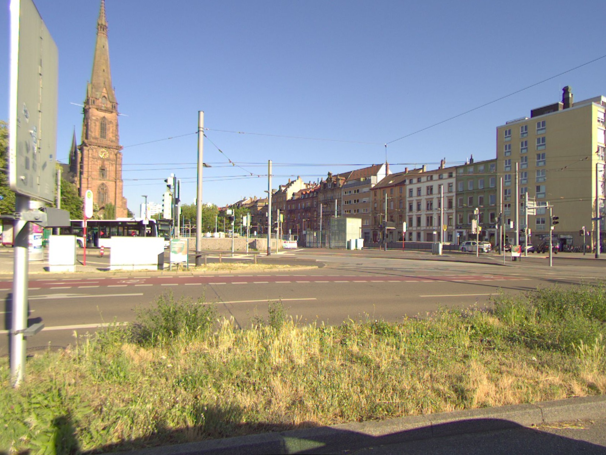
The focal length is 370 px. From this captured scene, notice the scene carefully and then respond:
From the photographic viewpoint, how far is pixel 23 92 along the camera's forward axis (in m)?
3.18

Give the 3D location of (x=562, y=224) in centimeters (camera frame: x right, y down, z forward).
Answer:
(4285, -51, 6164)

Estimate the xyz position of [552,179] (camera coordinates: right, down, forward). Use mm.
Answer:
(42286, -7758, 63512)

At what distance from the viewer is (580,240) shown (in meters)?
50.1

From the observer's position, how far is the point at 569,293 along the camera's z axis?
7283 mm

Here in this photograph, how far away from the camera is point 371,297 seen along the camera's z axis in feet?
29.9

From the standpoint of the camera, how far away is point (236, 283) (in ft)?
35.6

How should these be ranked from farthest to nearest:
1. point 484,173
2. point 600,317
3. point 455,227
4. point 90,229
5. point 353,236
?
point 455,227 → point 484,173 → point 353,236 → point 90,229 → point 600,317

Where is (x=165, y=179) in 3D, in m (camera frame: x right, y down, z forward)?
(-7.48, -2.46, 20.24)

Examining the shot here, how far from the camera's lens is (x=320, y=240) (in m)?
66.7

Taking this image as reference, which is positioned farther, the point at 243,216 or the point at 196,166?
the point at 243,216

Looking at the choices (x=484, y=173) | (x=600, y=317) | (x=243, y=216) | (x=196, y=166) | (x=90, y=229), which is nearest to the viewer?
(x=600, y=317)

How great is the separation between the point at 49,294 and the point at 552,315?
1054cm

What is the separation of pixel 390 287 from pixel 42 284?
31.6ft

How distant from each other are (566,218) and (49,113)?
7339 cm

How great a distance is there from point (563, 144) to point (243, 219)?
58.4 m

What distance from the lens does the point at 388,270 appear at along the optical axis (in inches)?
651

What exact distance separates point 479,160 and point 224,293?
253 ft

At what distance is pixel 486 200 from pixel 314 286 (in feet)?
240

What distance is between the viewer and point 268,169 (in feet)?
95.2

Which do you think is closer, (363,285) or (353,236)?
(363,285)

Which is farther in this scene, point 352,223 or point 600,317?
point 352,223

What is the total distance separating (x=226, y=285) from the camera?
10.4 metres
